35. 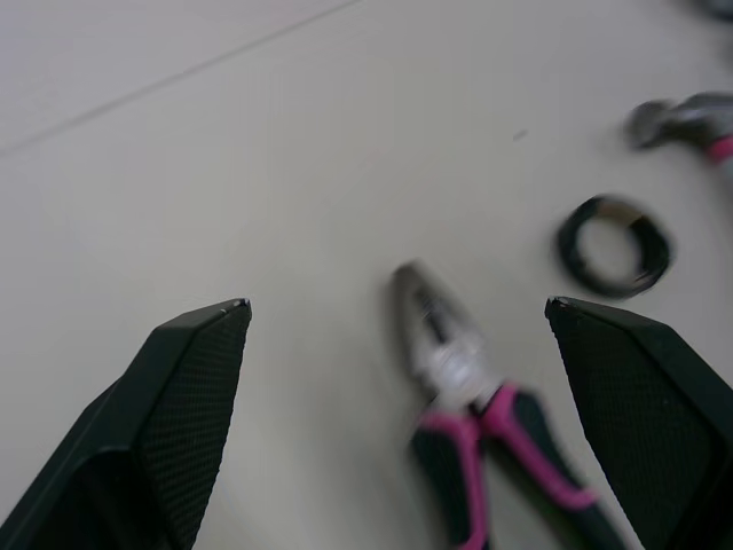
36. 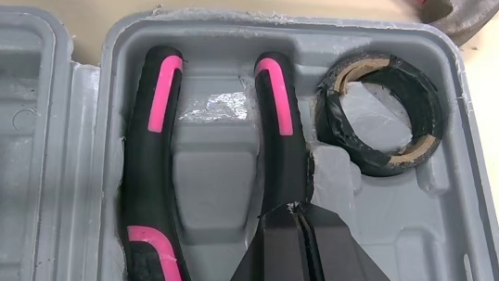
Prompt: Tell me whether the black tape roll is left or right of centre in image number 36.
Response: Right

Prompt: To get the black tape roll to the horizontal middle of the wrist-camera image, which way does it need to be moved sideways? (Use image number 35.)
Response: Left

